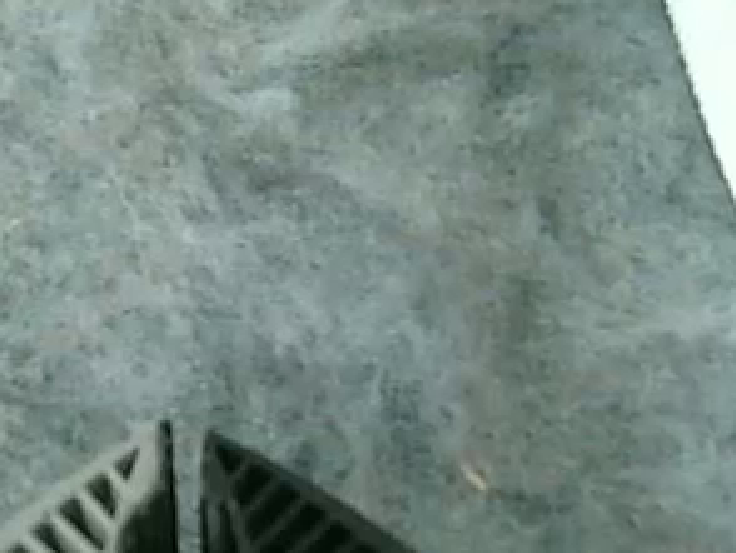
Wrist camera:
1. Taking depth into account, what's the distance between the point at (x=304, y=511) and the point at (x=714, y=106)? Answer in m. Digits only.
0.092
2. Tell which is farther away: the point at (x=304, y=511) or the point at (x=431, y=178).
point at (x=431, y=178)
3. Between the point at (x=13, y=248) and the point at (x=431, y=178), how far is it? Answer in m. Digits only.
0.063
